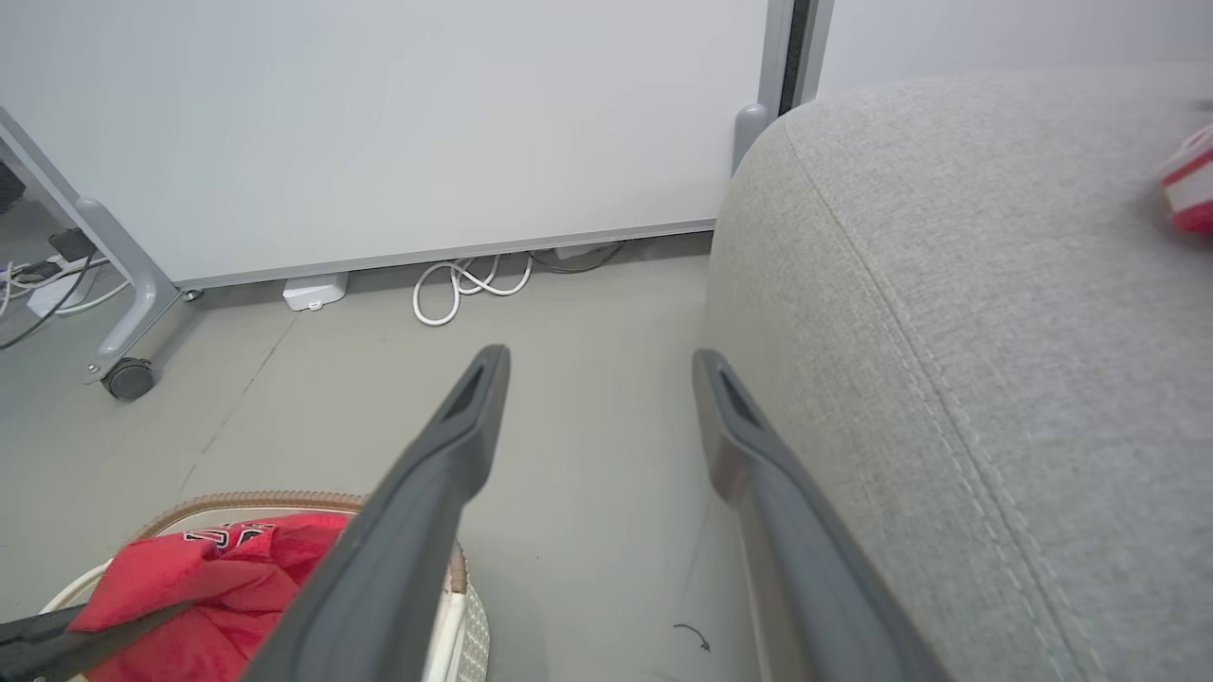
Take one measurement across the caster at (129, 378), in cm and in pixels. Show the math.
Real span ~ 6.7 cm
Edges: (112, 396), (148, 361)
Span in pixels = sqrt((148 - 112)**2 + (396 - 361)**2) = 50 px
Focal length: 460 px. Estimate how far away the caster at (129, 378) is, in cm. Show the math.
Distance = focal length * real span / span in pixels = 460 * 6.7 / 50 = 61.6 cm
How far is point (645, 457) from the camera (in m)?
0.514
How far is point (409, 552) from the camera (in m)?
0.064
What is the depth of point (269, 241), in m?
0.692
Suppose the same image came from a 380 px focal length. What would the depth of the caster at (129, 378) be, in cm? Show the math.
Distance = focal length * real span / span in pixels = 380 * 6.7 / 50 = 50.9 cm
